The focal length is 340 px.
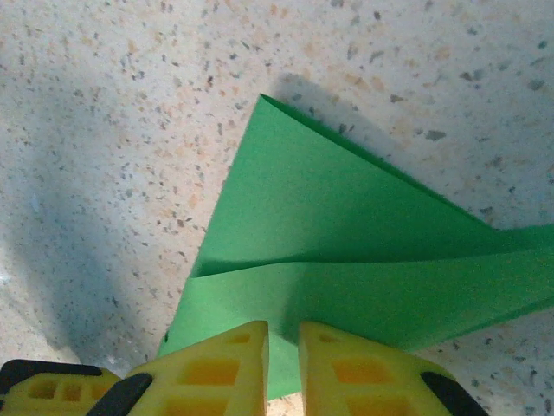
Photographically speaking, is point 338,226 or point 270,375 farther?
point 270,375

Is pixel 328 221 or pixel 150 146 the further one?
pixel 150 146

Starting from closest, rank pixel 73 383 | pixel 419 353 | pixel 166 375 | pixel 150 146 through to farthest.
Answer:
pixel 166 375
pixel 419 353
pixel 150 146
pixel 73 383

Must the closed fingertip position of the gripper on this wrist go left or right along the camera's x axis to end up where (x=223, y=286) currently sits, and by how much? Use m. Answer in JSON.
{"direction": "left", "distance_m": 0.018}

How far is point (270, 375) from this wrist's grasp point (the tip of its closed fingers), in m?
0.019

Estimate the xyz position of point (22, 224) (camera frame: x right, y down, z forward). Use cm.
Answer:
(-14.7, 0.8, 19.3)

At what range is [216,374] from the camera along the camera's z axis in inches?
2.77

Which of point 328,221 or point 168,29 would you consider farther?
point 168,29

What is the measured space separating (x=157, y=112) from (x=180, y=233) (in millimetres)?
43

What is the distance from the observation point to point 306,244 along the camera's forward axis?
0.086 metres

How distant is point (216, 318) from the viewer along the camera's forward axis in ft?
0.360

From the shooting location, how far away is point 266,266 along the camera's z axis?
3.68 inches

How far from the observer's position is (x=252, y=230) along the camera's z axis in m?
0.095

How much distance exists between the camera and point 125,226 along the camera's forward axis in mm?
140

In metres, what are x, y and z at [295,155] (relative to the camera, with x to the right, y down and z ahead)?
(0.004, -0.014, 0.084)

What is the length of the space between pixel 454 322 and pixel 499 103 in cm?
4.4

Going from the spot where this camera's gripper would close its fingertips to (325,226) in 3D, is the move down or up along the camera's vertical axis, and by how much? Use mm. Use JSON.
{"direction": "up", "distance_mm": 31}

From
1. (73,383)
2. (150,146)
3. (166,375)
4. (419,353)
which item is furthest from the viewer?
(73,383)

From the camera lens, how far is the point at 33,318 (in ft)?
0.708

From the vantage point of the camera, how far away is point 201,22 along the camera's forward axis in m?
0.097

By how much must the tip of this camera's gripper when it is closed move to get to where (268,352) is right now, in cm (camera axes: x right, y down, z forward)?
(-0.4, 0.5, 0.2)

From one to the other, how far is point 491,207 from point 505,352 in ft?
0.110

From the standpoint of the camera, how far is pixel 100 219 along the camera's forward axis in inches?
5.84

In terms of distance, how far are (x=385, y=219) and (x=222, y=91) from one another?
0.060 m

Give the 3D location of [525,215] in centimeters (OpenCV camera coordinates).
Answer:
(5.0, 0.1, 6.8)

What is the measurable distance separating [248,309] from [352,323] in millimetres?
33

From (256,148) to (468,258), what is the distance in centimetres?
5.5
